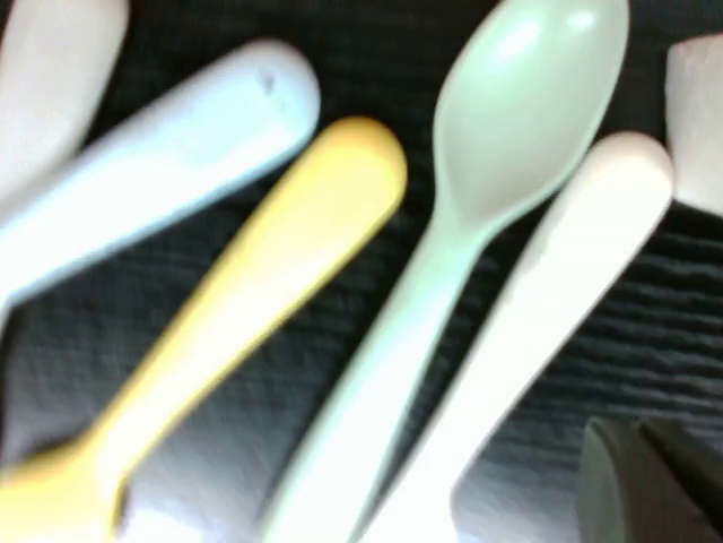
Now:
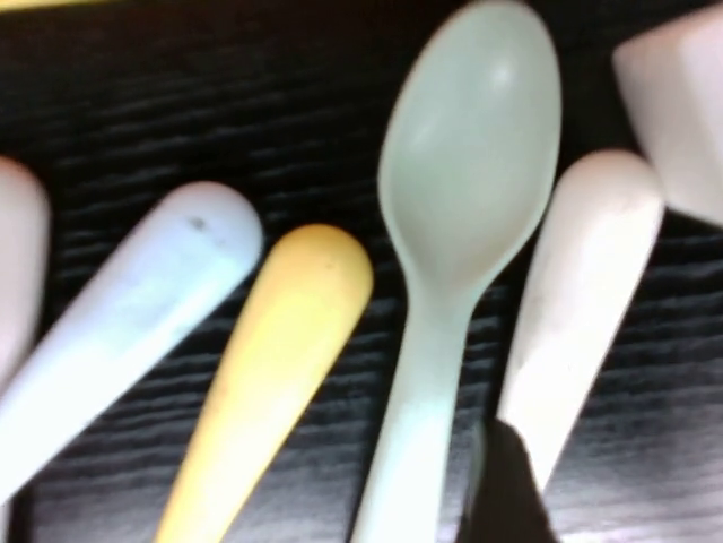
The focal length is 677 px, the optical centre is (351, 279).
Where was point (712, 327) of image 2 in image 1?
[676, 322]
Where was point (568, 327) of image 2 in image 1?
[559, 284]
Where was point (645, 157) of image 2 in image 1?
[669, 151]
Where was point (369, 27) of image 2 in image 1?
out of view
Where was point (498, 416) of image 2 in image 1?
[472, 348]
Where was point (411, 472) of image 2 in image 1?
[382, 375]
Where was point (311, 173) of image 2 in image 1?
[378, 72]
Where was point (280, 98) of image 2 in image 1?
out of view
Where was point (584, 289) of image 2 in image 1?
[583, 253]
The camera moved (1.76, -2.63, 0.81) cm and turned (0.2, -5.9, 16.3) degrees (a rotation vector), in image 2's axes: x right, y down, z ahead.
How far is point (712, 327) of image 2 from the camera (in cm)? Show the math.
In image 1: (676, 322)
Lens distortion: small
Corrected for the turn = (676, 322) rotated by (-0.2, 5.9, -16.3) degrees = (765, 218)
Parallax in y = 218 - 327 = -109 px
Pixels from centre = 218 - 279 = -61 px
Depth = (focal length × move down - pixels from centre × move ahead) / parallax = (677 × (-2.63) - (-61) × 0.81) / (-109) = (-1780.51 - (-49.41)) / (-109) = -1731.1 / (-109) = 15.9 cm
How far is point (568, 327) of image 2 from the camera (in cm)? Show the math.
In image 1: (559, 284)
Lens distortion: small
Corrected for the turn = (559, 284) rotated by (-0.2, 5.9, -16.3) degrees = (630, 216)
Parallax in y = 216 - 327 = -111 px
Pixels from centre = 216 - 279 = -63 px
Depth = (focal length × move down - pixels from centre × move ahead) / parallax = (677 × (-2.63) - (-63) × 0.81) / (-111) = (-1780.51 - (-51.03)) / (-111) = -1729.48 / (-111) = 15.6 cm
